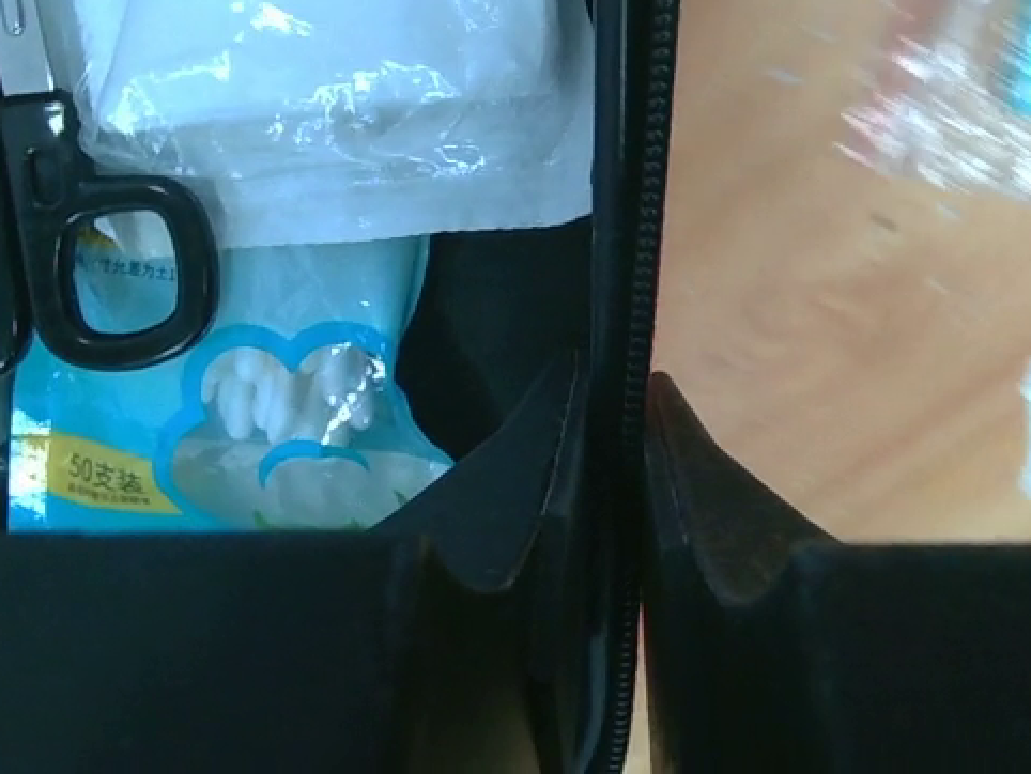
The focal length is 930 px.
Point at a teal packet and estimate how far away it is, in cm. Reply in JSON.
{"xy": [251, 437], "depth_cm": 15.6}
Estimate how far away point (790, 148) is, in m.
0.186
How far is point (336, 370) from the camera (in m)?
0.156
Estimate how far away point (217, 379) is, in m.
0.154
